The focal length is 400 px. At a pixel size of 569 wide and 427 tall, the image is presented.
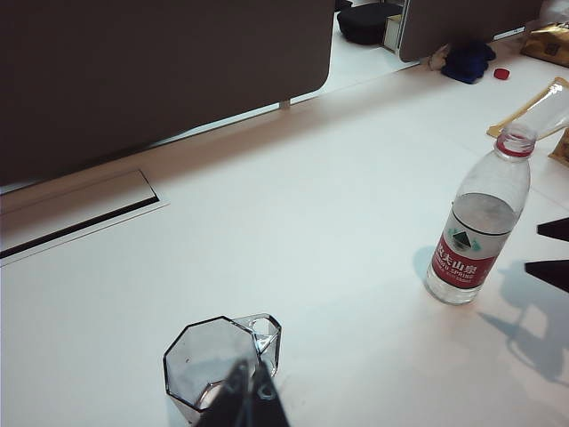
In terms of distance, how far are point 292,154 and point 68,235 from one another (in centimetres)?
37.4

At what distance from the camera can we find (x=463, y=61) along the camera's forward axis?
94.2cm

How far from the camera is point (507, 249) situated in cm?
56.1

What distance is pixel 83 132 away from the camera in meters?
0.620

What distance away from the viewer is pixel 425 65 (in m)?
0.990

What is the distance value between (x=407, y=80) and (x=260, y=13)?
0.418 m

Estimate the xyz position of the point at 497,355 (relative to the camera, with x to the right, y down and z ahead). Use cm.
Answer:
(22.7, 15.6, 44.8)

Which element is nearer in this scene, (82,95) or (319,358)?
(319,358)

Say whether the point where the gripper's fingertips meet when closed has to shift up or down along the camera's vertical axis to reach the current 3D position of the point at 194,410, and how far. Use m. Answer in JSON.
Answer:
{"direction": "down", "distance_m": 0.109}

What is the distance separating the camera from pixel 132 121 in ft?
2.143

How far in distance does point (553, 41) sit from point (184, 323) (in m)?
1.067

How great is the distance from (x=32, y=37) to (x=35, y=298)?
0.324 metres

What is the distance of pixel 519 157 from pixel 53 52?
56.4 cm

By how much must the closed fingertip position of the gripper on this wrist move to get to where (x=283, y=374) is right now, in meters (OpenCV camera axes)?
(0.000, 0.131, 0.335)

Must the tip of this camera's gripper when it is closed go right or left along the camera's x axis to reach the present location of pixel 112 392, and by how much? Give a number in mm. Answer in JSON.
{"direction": "left", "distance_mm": 174}

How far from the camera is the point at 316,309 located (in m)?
0.487

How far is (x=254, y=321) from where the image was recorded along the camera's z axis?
369 millimetres

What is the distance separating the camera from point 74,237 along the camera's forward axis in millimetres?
566

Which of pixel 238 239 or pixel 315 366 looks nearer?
pixel 315 366

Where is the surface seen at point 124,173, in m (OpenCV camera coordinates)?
(-0.277, -0.069, 0.671)

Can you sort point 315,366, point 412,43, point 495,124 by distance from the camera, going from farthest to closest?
point 412,43 → point 495,124 → point 315,366

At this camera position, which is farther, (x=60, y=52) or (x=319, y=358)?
(x=60, y=52)

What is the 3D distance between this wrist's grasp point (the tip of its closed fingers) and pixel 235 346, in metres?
0.295

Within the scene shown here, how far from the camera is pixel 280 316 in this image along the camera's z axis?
480 mm

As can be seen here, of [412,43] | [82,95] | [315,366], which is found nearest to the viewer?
[315,366]

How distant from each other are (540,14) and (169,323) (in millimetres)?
1248

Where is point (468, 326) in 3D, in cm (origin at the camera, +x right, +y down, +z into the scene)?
(20.7, 13.0, 47.4)
